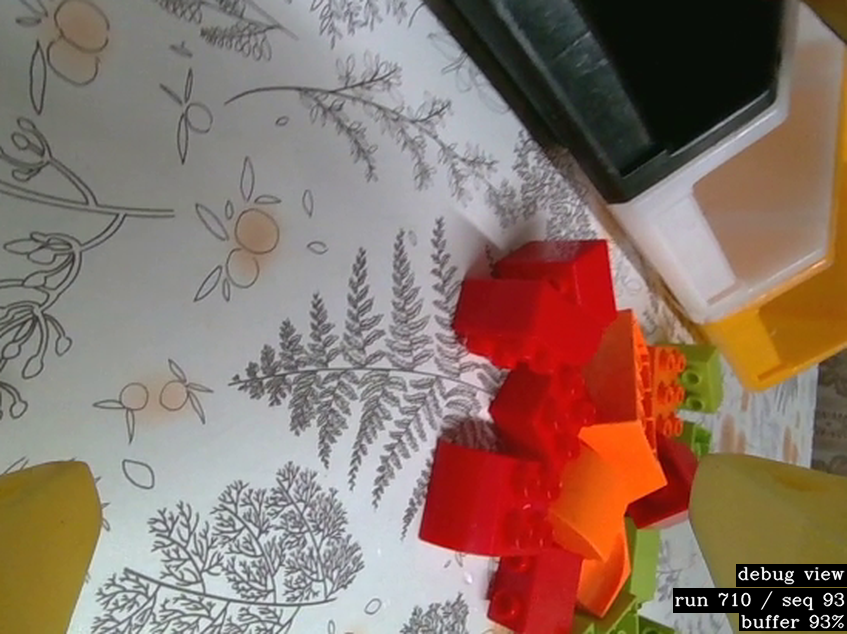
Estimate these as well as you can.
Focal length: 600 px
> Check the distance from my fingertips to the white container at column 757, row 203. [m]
0.306 m
